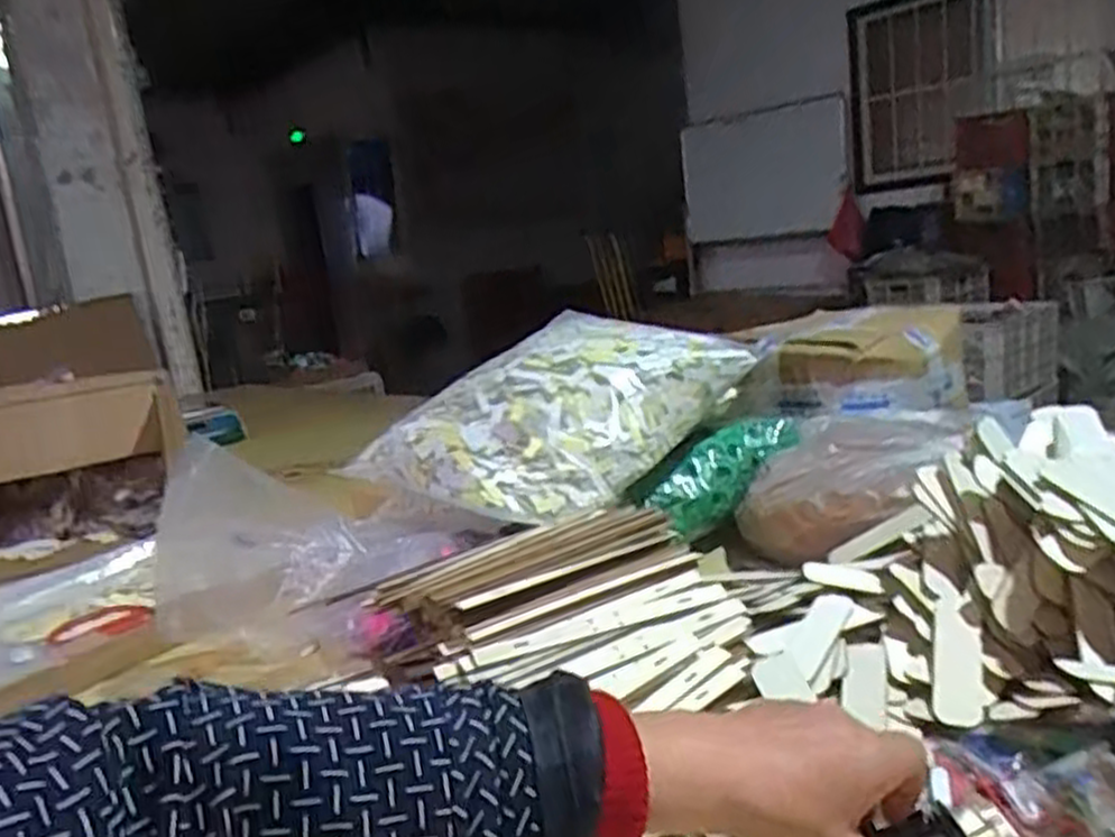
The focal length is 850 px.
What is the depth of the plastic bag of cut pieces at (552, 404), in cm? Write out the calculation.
Endpoints: (346, 471), (760, 350)
True size ≈ 44.2 cm
Apparent size = √((760 − 346)² + (471 − 350)²) = 431 px
Depth = focal length × true size / apparent size = 850 × 44.2 / 431 = 87.2 cm
